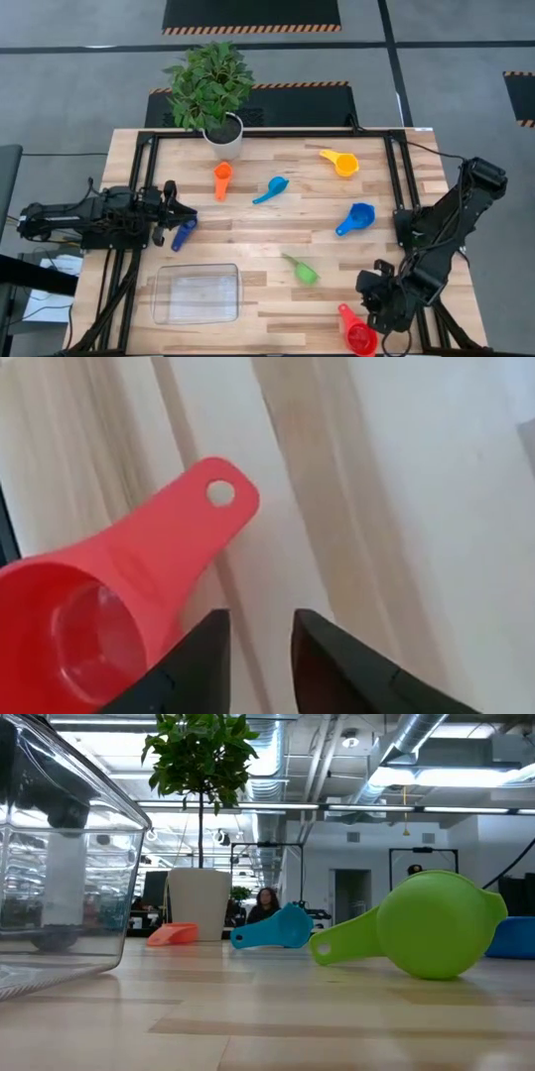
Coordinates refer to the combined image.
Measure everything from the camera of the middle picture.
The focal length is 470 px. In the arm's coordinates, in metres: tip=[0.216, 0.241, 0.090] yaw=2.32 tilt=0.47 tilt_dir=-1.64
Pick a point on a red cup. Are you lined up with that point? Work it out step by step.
Red cup: pixel (86, 627)
Spot straight below the gripper: (316, 588)
Gap right in the picture ≈ -0.105 m
Gap up in the picture ≈ -0.021 m
Picture right, in the arm's axes = (cos(yaw), sin(yaw)) = (cos(2.32), sin(2.32)) = (-0.681, 0.732)
Picture up, in the arm's axes = (-sin(yaw), cos(yaw)) = (-0.732, -0.681)
Move = gap right · picture right + gap up · picture up = -0.105 · (-0.681, 0.732) + (-0.021) · (-0.732, -0.681) = (0.087, -0.063) m
Goal = tip + move = (0.216, 0.241) + (0.087, -0.063) = (0.303, 0.178) m
Distance to move = √(0.087² + (-0.063)²) = 0.107 m
Lined up (within 0.02 m)? 0.107 ≥ 0.02, so no
